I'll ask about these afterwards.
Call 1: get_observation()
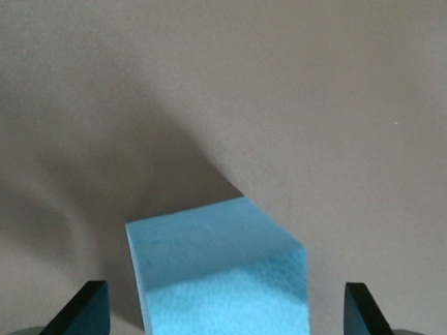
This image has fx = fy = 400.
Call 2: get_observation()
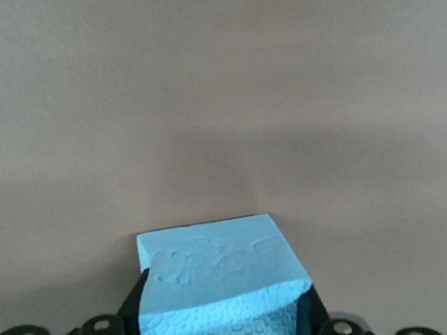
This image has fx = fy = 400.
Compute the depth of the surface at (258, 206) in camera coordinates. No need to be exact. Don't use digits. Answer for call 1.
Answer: Eight inches.
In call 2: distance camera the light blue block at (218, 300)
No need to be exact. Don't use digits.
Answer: Five inches.
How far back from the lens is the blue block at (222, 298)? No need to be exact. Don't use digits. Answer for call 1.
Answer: Five inches.
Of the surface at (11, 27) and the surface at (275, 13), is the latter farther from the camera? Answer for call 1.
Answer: Yes.
